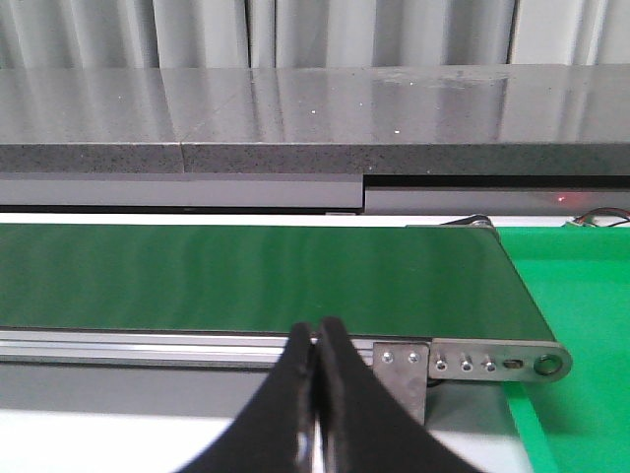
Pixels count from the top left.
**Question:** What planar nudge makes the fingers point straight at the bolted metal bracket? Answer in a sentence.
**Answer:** Before approaching the bolted metal bracket, the arm must first move 49 millimeters to the right and 112 millimeters down.

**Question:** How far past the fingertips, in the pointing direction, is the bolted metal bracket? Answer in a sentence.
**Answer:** Along the tool axis, the bolted metal bracket sits beyond the tool tip by 150 millimeters.

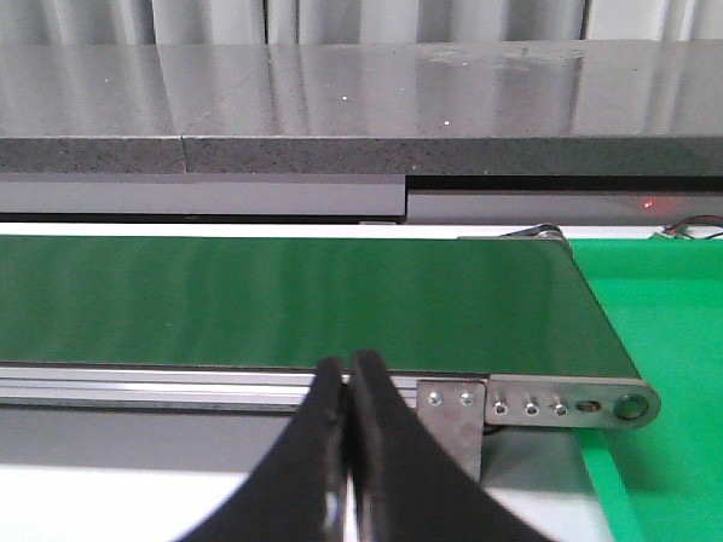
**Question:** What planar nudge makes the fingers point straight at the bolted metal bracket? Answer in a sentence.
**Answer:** Before approaching the bolted metal bracket, the arm must first move 49 millimeters to the right and 111 millimeters down.

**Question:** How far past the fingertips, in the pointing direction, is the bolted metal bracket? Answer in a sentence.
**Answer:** Along the tool axis, the bolted metal bracket sits beyond the tool tip by 151 millimeters.

